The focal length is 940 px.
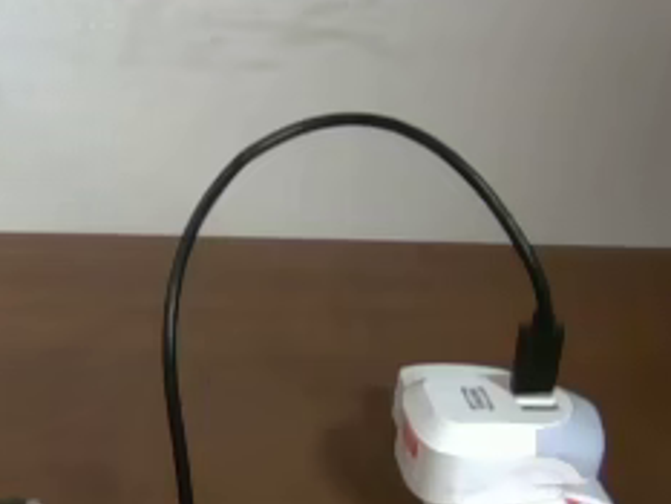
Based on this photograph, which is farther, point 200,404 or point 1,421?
point 200,404

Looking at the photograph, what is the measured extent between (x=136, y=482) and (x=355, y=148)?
0.308 meters

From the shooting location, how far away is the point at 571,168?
66.2 centimetres

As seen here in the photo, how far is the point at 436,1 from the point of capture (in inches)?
23.56

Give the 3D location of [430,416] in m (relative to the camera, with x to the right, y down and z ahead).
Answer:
(0.033, 0.061, 0.356)

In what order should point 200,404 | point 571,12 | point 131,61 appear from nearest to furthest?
point 200,404, point 131,61, point 571,12

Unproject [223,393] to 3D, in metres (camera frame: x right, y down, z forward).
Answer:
(-0.055, 0.069, 0.455)

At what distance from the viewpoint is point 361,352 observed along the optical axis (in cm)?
50.9

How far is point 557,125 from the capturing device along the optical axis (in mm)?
647

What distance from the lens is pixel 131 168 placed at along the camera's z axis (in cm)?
60.0

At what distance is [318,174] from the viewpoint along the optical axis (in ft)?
2.061

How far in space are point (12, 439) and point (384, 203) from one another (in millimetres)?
325

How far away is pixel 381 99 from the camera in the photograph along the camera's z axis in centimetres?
61.6

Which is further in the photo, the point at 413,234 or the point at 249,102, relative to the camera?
the point at 413,234

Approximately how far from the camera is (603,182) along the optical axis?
0.672 meters

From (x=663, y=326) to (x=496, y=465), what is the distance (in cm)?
26.9

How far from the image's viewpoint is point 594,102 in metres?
0.646

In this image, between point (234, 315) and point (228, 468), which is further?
point (234, 315)

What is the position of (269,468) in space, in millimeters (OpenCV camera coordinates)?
(-29, 94, 405)

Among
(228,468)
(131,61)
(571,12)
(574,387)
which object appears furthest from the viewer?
(571,12)

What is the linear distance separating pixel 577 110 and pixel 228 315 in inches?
10.45

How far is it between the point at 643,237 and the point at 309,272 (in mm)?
240

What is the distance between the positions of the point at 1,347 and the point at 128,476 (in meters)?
0.128
